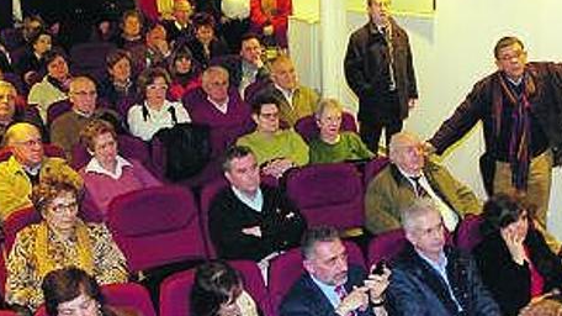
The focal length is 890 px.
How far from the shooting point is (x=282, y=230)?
457cm

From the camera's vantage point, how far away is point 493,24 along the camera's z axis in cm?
641

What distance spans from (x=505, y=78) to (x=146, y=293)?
245 cm

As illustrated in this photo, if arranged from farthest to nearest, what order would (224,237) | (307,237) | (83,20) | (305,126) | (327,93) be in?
(83,20) → (327,93) → (305,126) → (224,237) → (307,237)

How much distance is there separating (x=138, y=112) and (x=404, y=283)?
3165 millimetres

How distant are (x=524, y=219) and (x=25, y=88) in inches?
213

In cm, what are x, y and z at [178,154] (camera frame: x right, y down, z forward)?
(-65, -2, 577)

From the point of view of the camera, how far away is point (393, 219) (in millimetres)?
4597

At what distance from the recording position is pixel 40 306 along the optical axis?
3822mm

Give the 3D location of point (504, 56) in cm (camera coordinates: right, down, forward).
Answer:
(124, -57, 489)

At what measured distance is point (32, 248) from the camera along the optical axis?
4042mm

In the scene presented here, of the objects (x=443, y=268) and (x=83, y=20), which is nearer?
(x=443, y=268)

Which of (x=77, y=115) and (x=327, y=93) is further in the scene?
(x=327, y=93)

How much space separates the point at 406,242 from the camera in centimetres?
398

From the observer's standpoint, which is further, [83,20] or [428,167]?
[83,20]

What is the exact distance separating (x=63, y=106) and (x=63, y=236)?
8.50ft

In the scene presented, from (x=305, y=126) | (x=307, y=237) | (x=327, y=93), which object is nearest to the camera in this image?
(x=307, y=237)

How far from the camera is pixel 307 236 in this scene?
12.0 ft

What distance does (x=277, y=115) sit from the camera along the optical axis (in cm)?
550

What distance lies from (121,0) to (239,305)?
25.5 feet

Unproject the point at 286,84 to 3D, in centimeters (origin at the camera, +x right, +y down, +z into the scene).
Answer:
(4, -53, 654)

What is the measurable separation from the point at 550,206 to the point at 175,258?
2577mm

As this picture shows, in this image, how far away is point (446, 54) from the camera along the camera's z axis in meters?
7.31
